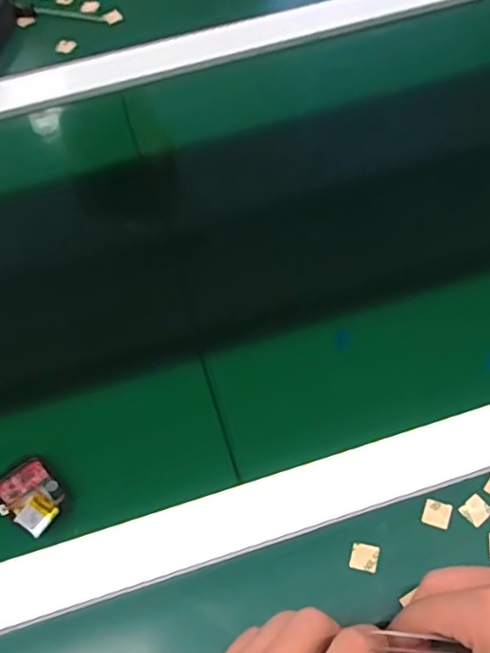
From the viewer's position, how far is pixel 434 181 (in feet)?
3.435

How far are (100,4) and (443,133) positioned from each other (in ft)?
1.805

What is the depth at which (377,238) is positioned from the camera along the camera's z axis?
1.114 meters

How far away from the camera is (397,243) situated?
110.6 cm

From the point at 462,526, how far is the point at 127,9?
60.0 cm

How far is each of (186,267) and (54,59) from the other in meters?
0.484

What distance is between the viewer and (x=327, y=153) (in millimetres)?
1073

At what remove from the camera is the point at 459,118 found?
38.84 inches

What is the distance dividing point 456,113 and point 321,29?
15.49 inches

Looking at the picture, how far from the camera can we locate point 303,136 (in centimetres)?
106.2

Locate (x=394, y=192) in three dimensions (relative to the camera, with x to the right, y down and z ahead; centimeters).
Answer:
(25.7, -21.4, 107.9)

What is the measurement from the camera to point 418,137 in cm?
102.6

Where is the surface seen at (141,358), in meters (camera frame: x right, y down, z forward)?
(-0.176, 0.066, 1.101)

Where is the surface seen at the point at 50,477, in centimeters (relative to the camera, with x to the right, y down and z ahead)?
(-12.2, 9.8, 38.7)

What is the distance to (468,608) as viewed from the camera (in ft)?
0.779

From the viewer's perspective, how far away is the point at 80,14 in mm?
683

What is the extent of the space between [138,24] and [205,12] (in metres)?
0.067
